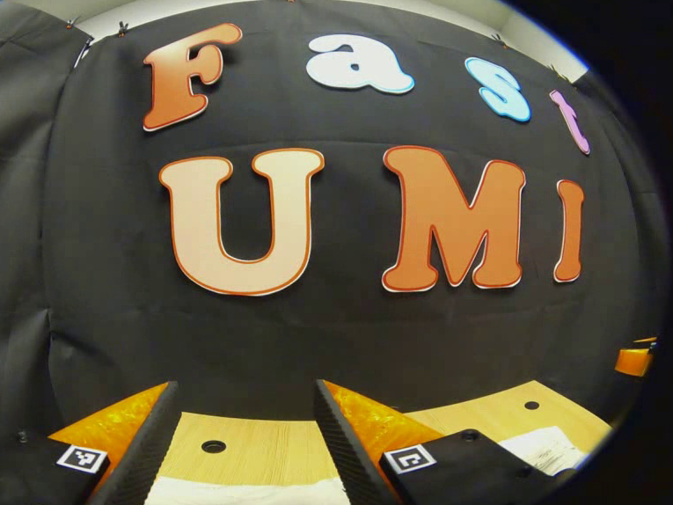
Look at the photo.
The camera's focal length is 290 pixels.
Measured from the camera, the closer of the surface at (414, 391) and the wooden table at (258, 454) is the wooden table at (258, 454).
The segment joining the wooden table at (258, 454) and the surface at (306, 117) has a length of 904 millimeters.
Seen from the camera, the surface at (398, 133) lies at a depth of 626 millimeters.
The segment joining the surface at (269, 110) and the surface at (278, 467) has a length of 941 millimeters.
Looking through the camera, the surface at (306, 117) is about 610 millimeters away.
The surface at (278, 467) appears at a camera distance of 432 millimeters.
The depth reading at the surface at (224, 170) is 586 millimeters.
